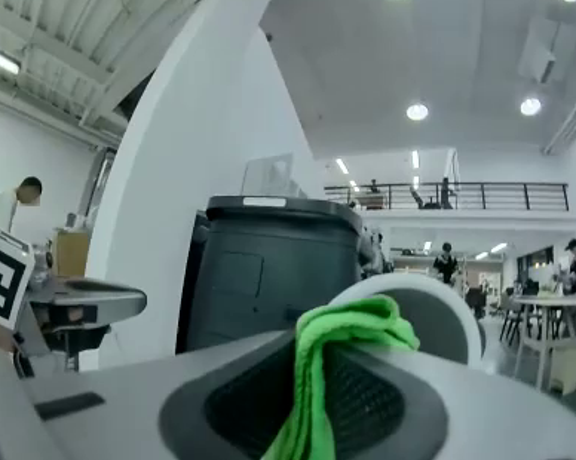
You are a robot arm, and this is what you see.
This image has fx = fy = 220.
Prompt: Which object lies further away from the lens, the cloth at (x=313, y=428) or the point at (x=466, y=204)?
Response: The point at (x=466, y=204)

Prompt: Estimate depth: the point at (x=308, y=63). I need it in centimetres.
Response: 400.8 centimetres

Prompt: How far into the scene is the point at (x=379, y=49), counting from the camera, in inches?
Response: 129.0 inches

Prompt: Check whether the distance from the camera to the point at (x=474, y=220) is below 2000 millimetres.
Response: No

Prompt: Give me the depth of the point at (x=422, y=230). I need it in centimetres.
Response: 480.1 centimetres

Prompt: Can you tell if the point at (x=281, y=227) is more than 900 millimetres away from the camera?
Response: No

